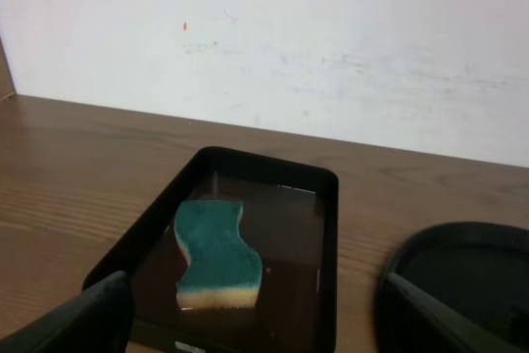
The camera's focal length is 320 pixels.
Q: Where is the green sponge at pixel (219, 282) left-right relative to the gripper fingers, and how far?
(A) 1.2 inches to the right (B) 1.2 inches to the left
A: B
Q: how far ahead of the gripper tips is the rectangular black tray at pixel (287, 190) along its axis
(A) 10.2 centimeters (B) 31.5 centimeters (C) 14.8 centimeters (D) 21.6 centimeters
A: B
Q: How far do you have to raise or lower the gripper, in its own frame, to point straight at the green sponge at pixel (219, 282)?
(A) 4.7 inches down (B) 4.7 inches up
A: A
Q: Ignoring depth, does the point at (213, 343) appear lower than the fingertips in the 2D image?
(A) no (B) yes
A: B
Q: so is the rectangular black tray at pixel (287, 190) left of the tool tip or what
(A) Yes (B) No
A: B
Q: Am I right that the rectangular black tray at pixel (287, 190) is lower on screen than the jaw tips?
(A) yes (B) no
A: B
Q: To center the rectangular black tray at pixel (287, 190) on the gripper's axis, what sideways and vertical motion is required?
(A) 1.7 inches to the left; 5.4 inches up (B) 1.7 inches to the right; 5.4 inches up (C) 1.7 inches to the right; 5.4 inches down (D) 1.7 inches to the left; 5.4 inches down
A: C
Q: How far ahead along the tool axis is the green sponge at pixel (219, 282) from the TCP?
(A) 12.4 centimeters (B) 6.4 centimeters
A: A
